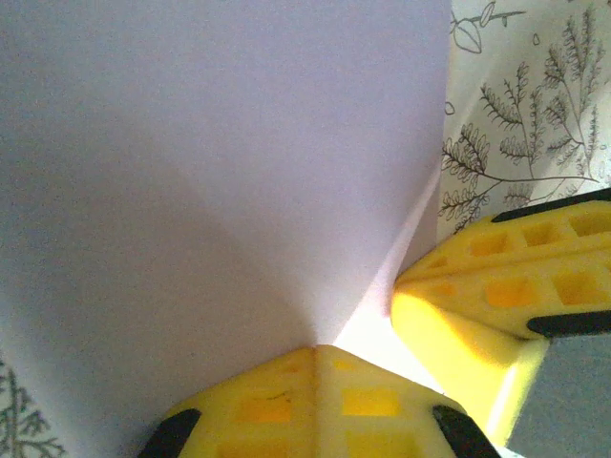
What distance separates the spot at (169, 433) from the camera?
Answer:
About 5.7 centimeters.
What's the depth of the spot at (474, 302) in this frame?
Answer:
About 8.2 centimeters.
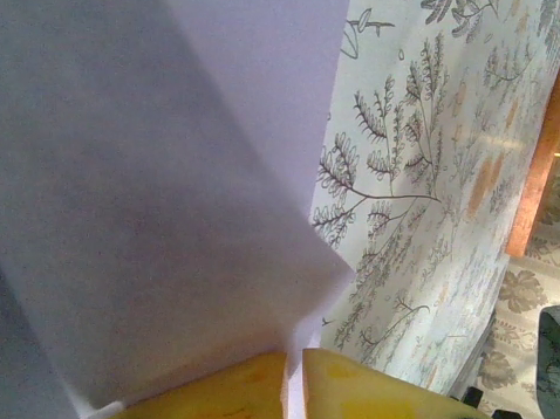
What distance separates the spot at (353, 197) from the camera?
Answer:
About 12.4 centimeters.
What's the depth of the spot at (225, 364) in this frame?
Answer:
About 8.7 centimeters.
